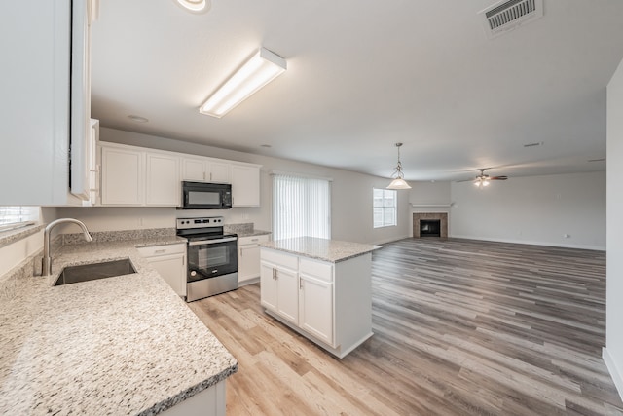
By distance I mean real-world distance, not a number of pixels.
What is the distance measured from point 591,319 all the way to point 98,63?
5494mm

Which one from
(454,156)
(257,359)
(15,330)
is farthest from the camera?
(454,156)

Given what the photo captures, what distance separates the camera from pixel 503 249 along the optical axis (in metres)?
6.98

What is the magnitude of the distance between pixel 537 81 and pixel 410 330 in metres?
2.56

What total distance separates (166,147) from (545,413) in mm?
4794

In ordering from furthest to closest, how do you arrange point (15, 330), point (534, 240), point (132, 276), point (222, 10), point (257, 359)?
point (534, 240), point (257, 359), point (132, 276), point (222, 10), point (15, 330)

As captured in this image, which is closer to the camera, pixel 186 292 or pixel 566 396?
pixel 566 396

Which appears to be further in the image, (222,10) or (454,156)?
(454,156)

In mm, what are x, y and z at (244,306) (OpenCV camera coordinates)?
(-876, 1291, 3150)

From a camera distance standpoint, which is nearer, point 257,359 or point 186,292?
point 257,359

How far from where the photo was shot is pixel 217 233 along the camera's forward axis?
390cm

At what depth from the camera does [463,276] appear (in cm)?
449

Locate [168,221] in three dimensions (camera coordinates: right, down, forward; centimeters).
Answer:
(-214, 20, 361)

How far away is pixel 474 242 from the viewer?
8.34 metres

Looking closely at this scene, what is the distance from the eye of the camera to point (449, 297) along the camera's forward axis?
3473mm

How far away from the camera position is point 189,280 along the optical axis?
3250mm

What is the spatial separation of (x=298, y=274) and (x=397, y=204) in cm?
758

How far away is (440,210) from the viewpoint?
380 inches

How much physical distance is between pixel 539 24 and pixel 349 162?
4.06 m

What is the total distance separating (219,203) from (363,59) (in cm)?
286

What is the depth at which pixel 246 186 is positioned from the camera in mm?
4133

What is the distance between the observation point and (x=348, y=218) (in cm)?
679

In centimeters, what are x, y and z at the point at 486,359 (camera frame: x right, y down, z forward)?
(154, 134, 212)
